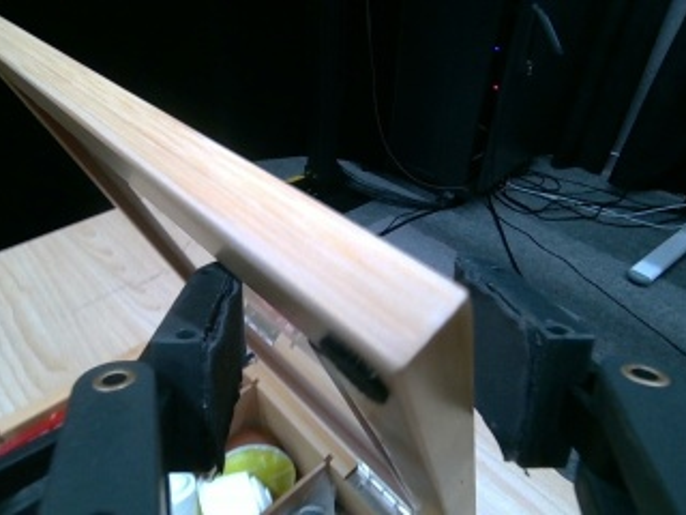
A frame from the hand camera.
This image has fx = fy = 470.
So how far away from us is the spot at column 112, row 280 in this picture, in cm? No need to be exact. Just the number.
47
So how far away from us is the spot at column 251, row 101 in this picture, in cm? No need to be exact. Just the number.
142
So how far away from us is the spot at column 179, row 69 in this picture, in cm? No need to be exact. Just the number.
120
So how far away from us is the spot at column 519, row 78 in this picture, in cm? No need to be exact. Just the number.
151
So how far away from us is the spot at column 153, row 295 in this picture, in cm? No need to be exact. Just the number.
46
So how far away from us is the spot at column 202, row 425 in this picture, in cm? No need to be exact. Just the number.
7
